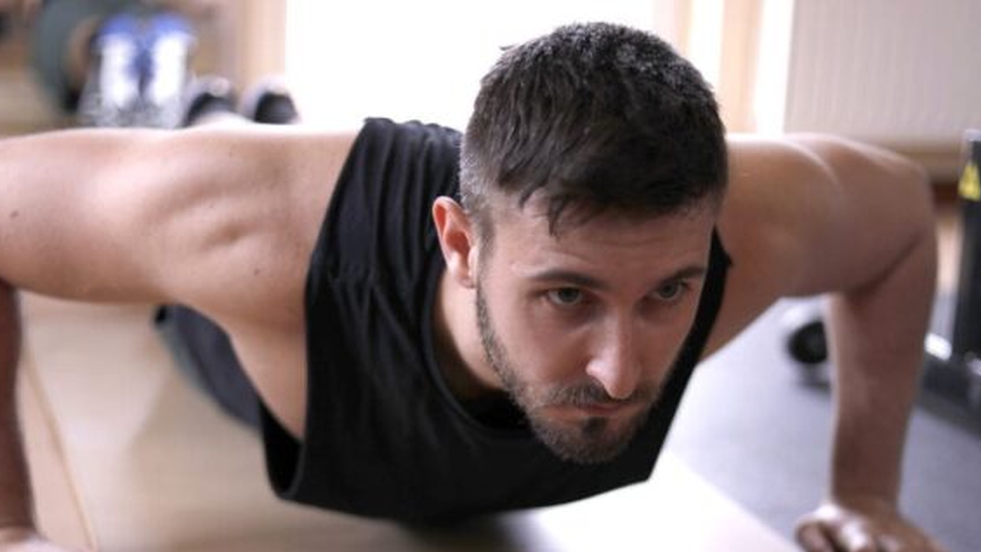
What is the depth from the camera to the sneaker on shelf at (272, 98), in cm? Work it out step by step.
Edges: (238, 110), (298, 110)
Actual size parallel to the image plane ≈ 9.9 cm
Apparent size = 298 - 238 = 60 px
Focal length ≈ 1590 px
Depth = focal length * actual size / apparent size = 1590 * 9.9 / 60 = 262.4 cm
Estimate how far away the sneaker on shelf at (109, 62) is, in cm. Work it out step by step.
Edges: (126, 12), (104, 126)
Actual size parallel to the image plane ≈ 26.8 cm
Apparent size = sqrt((126 - 104)^2 + (126 - 12)^2) = 116 px
Depth = focal length * actual size / apparent size = 1590 * 26.8 / 116 = 367.3 cm
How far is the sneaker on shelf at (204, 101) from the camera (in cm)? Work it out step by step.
Edges: (183, 104), (236, 104)
Actual size parallel to the image plane ≈ 8.9 cm
Apparent size = 236 - 183 = 53 px
Depth = focal length * actual size / apparent size = 1590 * 8.9 / 53 = 267.0 cm
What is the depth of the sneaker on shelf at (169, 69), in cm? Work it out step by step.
Edges: (175, 13), (161, 127)
Actual size parallel to the image plane ≈ 26.3 cm
Apparent size = sqrt((175 - 161)^2 + (127 - 13)^2) = 115 px
Depth = focal length * actual size / apparent size = 1590 * 26.3 / 115 = 363.6 cm
